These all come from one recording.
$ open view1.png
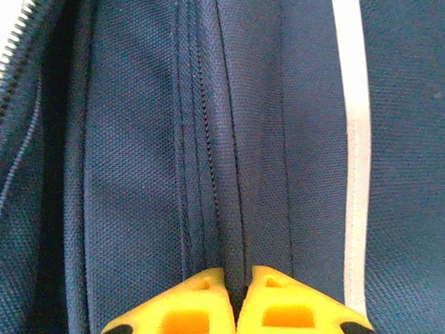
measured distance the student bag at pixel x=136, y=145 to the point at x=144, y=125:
6 mm
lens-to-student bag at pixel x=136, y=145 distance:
94 mm
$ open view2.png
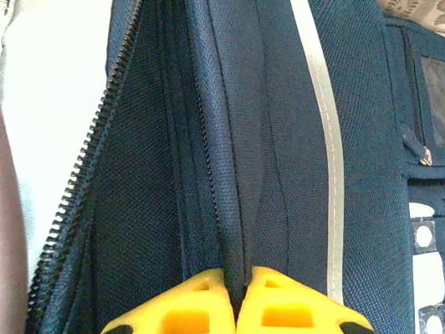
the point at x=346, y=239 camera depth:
143 mm
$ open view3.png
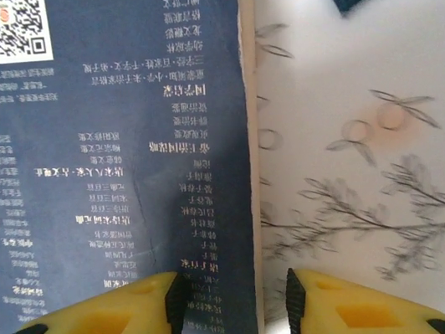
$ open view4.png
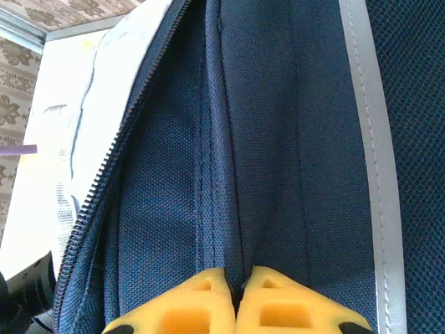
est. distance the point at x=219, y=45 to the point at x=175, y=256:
68 mm
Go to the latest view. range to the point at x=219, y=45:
100 mm
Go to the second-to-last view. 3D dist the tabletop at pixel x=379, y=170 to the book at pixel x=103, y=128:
71 mm
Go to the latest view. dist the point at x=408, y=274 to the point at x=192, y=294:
72 mm
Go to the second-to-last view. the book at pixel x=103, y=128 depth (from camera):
83 mm
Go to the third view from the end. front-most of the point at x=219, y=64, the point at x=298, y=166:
The point at x=219, y=64
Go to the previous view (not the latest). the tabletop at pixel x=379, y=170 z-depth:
82 mm
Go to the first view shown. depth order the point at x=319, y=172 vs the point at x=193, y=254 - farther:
The point at x=319, y=172
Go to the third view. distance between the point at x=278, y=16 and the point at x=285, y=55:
9 mm
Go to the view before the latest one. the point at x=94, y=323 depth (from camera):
70 mm
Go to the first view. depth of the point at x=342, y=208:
123 mm
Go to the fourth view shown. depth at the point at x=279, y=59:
116 mm
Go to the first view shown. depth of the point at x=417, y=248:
133 mm
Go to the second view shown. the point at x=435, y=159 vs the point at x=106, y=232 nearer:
The point at x=106, y=232
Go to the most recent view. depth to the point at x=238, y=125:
96 mm
